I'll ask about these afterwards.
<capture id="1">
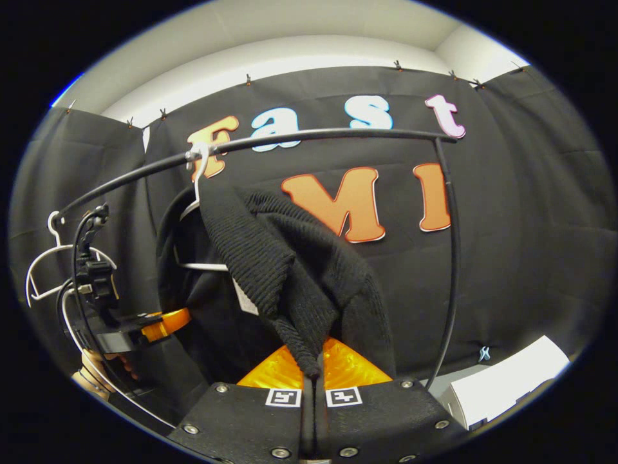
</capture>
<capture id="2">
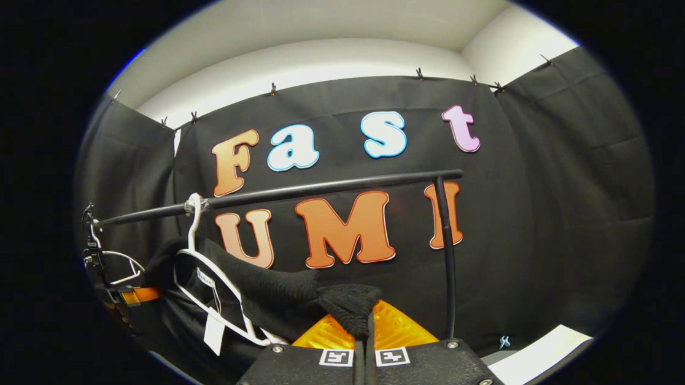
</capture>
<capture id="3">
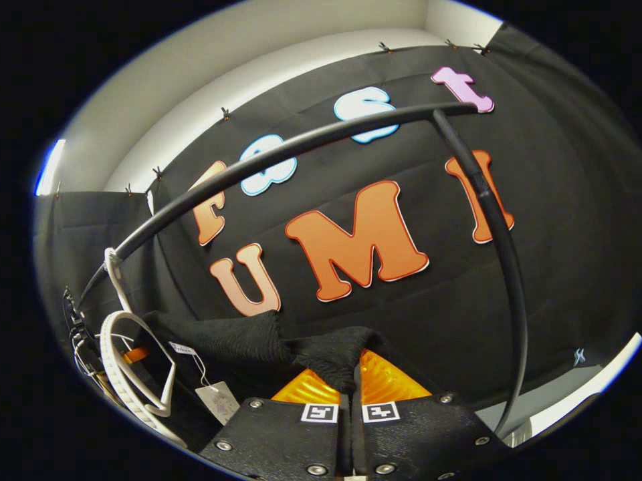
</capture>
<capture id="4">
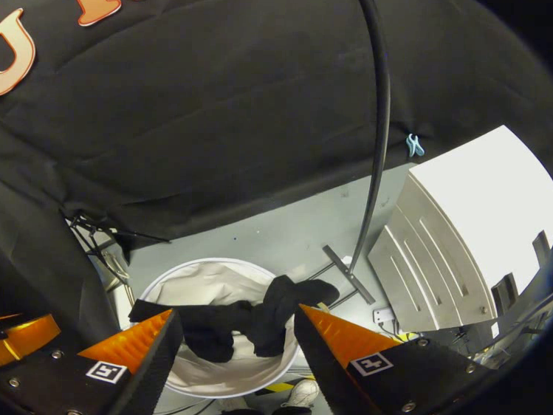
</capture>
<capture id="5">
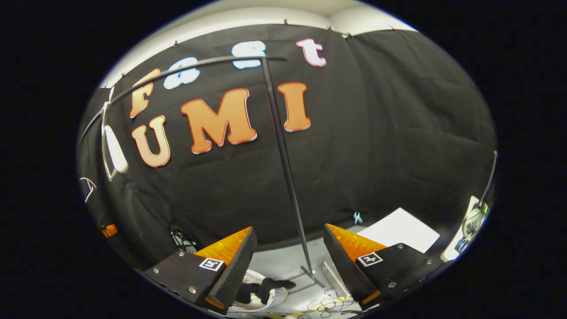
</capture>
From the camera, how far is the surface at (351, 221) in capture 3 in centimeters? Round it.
63
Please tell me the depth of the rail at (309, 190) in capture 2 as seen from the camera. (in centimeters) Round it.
28
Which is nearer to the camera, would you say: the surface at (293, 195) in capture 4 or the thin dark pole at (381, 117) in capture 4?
thin dark pole at (381, 117) in capture 4
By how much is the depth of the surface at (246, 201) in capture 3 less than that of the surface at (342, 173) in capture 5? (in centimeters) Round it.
25
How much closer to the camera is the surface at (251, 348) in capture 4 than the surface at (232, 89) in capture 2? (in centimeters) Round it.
39
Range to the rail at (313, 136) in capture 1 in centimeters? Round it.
27
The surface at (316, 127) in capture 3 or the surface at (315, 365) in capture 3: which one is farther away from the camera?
surface at (316, 127) in capture 3
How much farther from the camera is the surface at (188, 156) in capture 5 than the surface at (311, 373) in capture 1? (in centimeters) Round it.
59
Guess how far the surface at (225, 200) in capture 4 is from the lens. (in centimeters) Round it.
103
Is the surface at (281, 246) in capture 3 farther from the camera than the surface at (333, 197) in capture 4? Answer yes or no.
no
